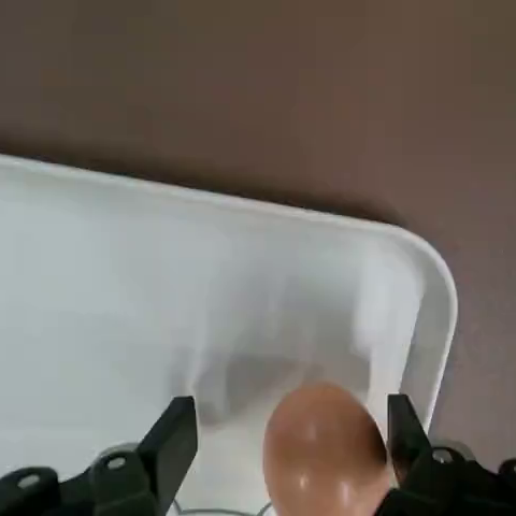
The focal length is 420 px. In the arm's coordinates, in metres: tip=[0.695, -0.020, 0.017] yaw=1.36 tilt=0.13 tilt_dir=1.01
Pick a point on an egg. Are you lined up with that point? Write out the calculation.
Egg: at (324, 448)
Going straight down, the gripper lands at: (294, 405)
Gap right in the image ≈ 0.008 m
Gap up in the image ≈ -0.003 m
Image right, in the arm's axes = (cos(yaw), sin(yaw)) = (cos(1.36), sin(1.36)) = (0.209, 0.978)
Image up, in the arm's axes = (-sin(yaw), cos(yaw)) = (-0.978, 0.209)
Move = gap right × image right + gap up × image up = 0.008 × (0.209, 0.978) + (-0.003) × (-0.978, 0.209) = (0.005, 0.007) m
Target = tip + move = (0.695, -0.020) + (0.005, 0.007) = (0.700, -0.013) m
Length of the move = √(0.005² + 0.007²) = 0.009 m
Lined up (within 0.02 m)? 0.009 < 0.02, so yes
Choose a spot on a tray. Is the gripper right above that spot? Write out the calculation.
Tray: at (126, 295)
Going straight down, the gripper lands at: (294, 405)
Gap right in the image ≈ -0.059 m
Gap up in the image ≈ 0.043 m
Image right, in the arm's axes = (cos(yaw), sin(yaw)) = (cos(1.36), sin(1.36)) = (0.209, 0.978)
Image up, in the arm's axes = (-sin(yaw), cos(yaw)) = (-0.978, 0.209)
Move = gap right × image right + gap up × image up = -0.059 × (0.209, 0.978) + 0.043 × (-0.978, 0.209) = (-0.054, -0.049) m
Target = tip + move = (0.695, -0.020) + (-0.054, -0.049) = (0.641, -0.069) m
Length of the move = √((-0.054)² + (-0.049)²) = 0.073 m
Lined up (within 0.02 m)? 0.073 ≥ 0.02, so no
